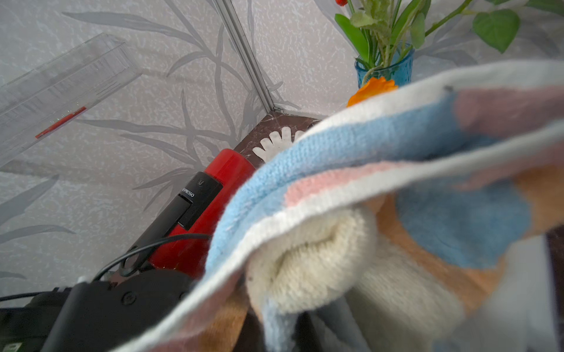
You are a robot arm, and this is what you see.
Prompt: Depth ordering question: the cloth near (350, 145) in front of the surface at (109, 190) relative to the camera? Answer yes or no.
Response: yes

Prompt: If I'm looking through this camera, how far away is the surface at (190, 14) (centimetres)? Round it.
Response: 53cm

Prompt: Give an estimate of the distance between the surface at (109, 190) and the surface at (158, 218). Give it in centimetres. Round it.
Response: 39cm

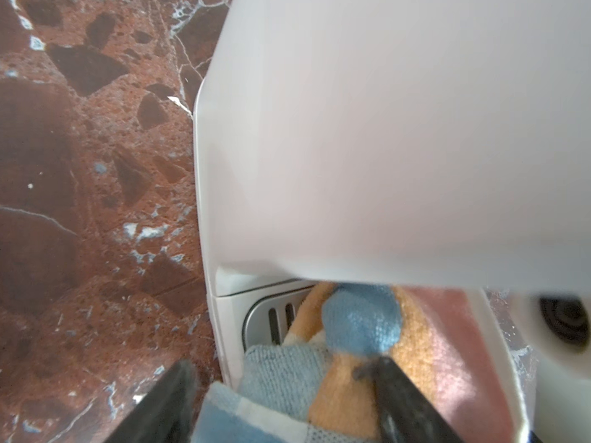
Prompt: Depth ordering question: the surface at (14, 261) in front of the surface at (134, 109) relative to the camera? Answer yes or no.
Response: yes

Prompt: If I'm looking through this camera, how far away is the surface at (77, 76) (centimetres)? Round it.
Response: 13cm

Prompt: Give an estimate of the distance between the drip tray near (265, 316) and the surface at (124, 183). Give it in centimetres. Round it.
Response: 10cm

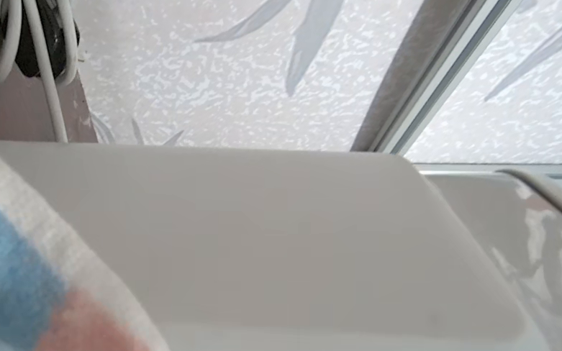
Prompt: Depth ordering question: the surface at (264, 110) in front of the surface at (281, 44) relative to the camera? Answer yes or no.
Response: no

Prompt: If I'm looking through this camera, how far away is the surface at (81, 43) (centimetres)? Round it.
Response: 51cm

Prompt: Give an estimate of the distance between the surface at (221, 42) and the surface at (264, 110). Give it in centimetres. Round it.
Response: 13cm

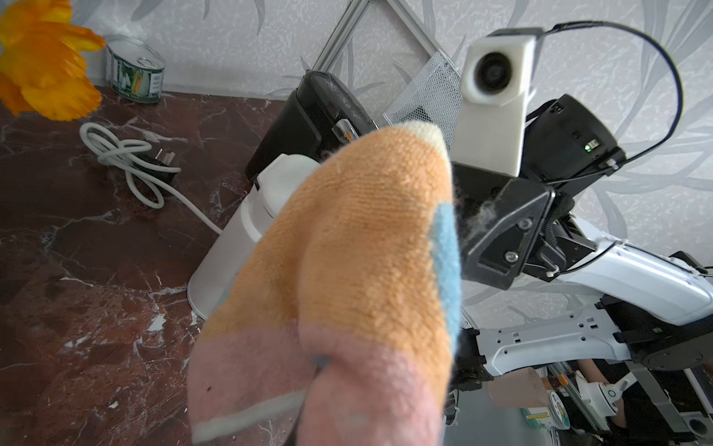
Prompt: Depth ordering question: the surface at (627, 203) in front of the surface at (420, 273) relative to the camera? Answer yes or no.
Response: no

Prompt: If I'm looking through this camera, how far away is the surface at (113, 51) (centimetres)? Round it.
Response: 38cm

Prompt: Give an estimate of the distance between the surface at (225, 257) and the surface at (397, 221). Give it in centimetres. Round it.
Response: 26cm

